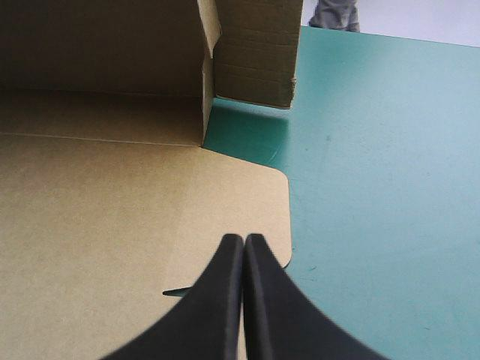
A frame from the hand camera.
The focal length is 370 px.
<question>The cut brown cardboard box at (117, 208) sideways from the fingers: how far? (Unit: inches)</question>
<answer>4.4 inches to the left.</answer>
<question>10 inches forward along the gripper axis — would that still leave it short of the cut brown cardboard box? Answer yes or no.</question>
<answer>No.</answer>
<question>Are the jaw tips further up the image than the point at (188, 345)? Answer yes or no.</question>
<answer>Yes.</answer>
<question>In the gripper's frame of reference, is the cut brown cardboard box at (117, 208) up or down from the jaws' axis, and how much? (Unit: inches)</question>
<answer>3.4 inches down.</answer>
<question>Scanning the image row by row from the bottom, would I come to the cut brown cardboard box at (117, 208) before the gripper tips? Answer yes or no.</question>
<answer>No.</answer>
